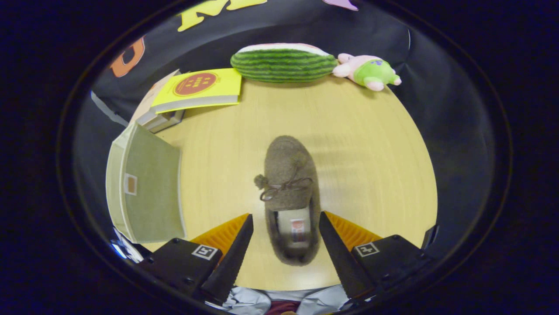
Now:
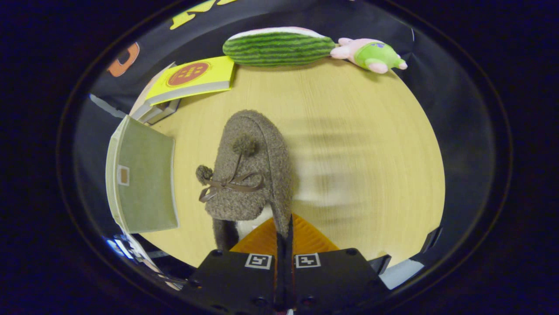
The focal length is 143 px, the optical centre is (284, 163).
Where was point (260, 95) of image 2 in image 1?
[269, 111]
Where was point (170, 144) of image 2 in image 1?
[177, 154]
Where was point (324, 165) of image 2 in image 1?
[330, 177]
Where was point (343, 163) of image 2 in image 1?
[347, 175]
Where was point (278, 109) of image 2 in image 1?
[287, 125]
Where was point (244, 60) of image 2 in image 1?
[253, 75]
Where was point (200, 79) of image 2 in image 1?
[209, 91]
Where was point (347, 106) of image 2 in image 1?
[349, 123]
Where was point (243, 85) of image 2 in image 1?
[250, 100]
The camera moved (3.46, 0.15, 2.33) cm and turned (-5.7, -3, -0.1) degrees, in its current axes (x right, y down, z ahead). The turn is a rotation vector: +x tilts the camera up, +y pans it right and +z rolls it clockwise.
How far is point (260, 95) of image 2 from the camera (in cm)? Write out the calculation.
Match in image 1: (269, 111)
Lens distortion: too large to triangulate
Estimated depth ≈ 29.5 cm
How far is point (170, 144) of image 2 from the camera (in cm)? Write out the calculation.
Match in image 1: (177, 154)
Lens distortion: too large to triangulate
Estimated depth ≈ 29.0 cm
